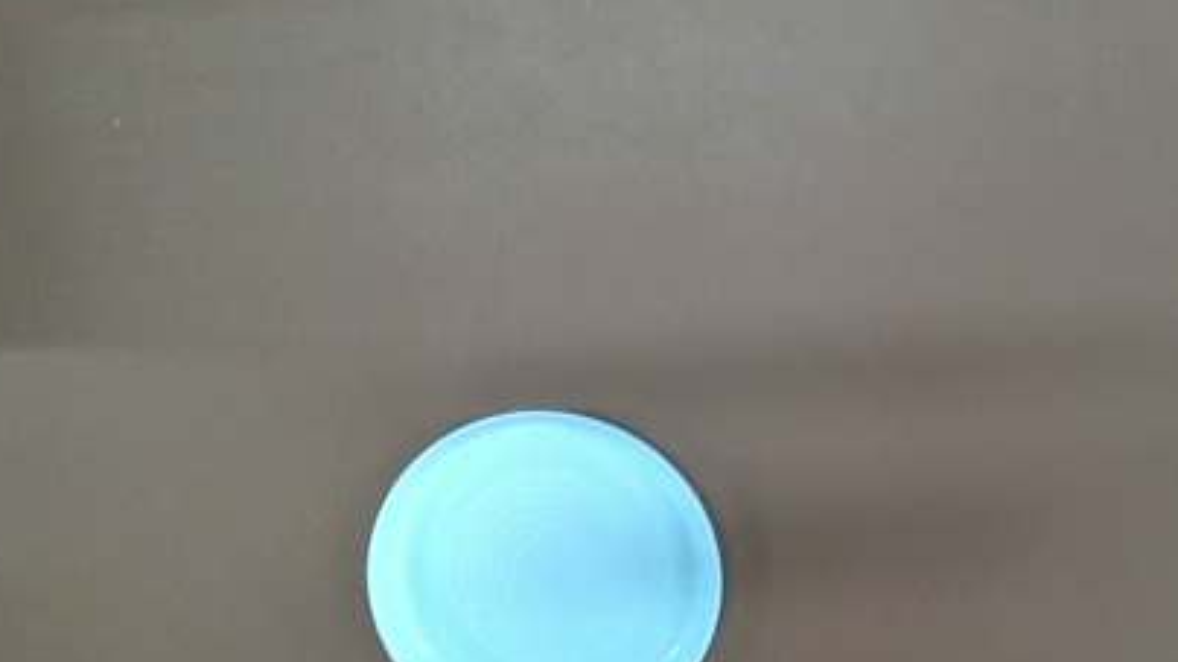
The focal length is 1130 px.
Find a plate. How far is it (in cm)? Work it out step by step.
Pixel: (543, 581)
Endpoints: (365, 578), (724, 578)
Span in pixels = 724 - 365 = 359 px
True span ≈ 18.9 cm
Depth = focal length × true span / span in pixels = 1130 × 18.9 / 359 = 59.5 cm
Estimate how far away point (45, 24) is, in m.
0.55
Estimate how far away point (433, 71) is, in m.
0.55
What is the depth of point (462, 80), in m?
0.55
